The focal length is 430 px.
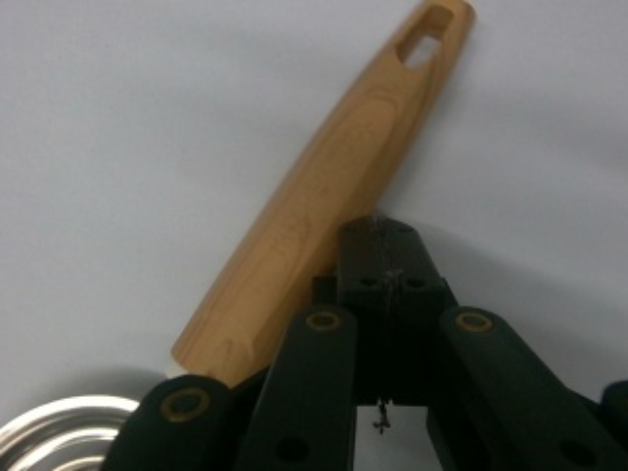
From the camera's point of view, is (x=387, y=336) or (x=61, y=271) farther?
(x=61, y=271)

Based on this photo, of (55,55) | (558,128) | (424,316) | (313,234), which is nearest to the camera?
(424,316)

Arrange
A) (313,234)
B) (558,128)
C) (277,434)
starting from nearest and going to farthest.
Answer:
(277,434)
(313,234)
(558,128)

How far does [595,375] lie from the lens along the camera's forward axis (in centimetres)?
10.5

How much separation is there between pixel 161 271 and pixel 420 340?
0.078 meters

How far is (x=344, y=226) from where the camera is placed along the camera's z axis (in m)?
0.092

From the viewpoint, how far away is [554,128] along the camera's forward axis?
0.119m

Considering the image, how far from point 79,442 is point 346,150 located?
0.101 metres

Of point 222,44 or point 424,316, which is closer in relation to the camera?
point 424,316

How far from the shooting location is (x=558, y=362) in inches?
4.21

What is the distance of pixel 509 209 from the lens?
11.6 centimetres

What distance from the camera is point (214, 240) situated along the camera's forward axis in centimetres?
12.2

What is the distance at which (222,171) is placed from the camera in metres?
0.126

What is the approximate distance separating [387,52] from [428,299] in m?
0.073

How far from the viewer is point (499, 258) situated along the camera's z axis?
0.371 ft

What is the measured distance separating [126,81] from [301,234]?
8.2cm

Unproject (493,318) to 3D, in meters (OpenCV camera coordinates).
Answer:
(0.030, 0.014, 0.069)

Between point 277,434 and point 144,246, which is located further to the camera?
point 144,246

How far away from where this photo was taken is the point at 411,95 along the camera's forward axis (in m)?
0.108

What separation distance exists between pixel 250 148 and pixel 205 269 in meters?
0.038

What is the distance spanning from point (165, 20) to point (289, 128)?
5.6 centimetres

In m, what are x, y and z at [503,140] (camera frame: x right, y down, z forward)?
(0.054, -0.027, 0.119)

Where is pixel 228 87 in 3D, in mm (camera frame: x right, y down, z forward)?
(-26, -45, 131)
